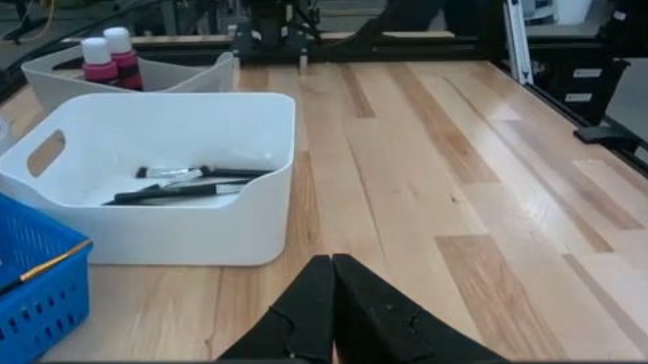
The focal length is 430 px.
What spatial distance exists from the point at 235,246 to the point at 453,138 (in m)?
0.302

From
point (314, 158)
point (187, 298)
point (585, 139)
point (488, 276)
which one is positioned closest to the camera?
point (187, 298)

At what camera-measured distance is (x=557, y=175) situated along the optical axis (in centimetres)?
43.4

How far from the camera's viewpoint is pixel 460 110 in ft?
1.848

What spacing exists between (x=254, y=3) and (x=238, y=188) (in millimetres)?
398

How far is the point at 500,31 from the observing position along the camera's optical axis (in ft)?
2.348

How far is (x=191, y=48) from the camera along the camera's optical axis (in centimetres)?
72.5

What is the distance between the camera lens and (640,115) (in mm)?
2612

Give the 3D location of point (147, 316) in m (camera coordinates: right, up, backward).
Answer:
(-0.114, -0.087, -0.268)

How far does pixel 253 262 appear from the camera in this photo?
1.003 feet

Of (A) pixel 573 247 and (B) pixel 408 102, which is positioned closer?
(A) pixel 573 247

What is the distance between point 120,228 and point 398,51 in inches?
22.32

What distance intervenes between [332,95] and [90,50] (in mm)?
298

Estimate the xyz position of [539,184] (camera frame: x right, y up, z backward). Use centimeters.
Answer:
(20.1, -0.3, -41.9)

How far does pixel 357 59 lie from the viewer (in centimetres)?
71.8

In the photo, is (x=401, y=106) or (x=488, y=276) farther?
(x=401, y=106)

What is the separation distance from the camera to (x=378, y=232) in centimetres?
35.0

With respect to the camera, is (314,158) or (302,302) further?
(314,158)

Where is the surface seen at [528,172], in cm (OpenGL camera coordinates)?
(19.9, 0.9, -43.5)

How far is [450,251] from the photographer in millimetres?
335

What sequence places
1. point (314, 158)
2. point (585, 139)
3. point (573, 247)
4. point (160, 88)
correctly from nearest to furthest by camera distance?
point (573, 247) → point (314, 158) → point (585, 139) → point (160, 88)

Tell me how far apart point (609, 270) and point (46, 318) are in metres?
0.376

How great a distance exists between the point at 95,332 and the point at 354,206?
0.221m
